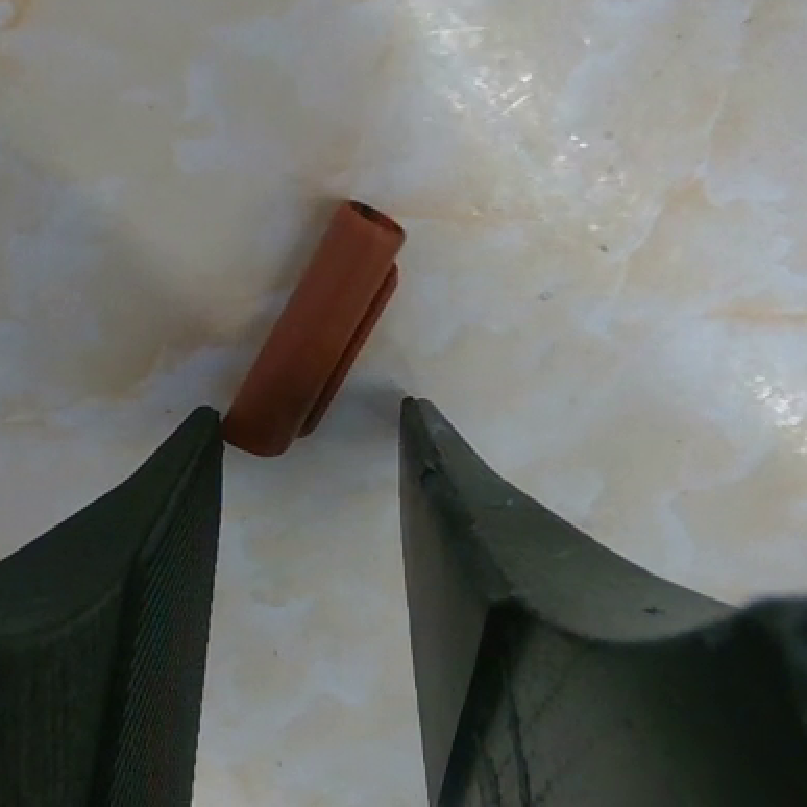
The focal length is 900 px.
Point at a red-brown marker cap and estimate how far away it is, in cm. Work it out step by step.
Position in the image: (315, 332)
Edges: (282, 315), (357, 355)
Span in pixels = sqrt((357 - 282)**2 + (355 - 315)**2) = 85 px
Physical span ~ 1.4 cm
Distance from the camera = focal length * physical span / span in pixels = 900 * 1.4 / 85 = 14.8 cm
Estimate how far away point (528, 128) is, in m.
0.13
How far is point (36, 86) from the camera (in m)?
0.13
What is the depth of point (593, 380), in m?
0.15
